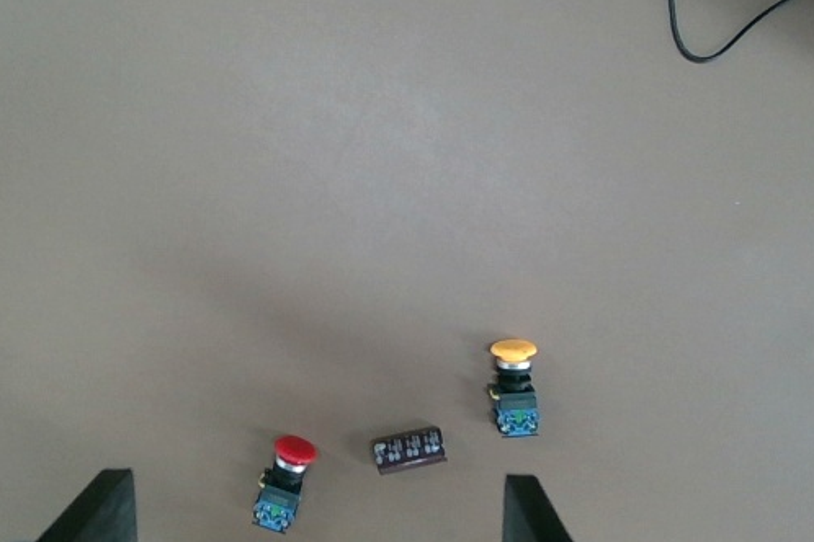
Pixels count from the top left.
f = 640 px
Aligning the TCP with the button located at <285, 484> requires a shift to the left.
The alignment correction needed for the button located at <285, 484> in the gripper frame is 0.06 metres to the left and 0.18 metres down.
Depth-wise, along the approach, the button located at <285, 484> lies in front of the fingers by 0.37 metres.
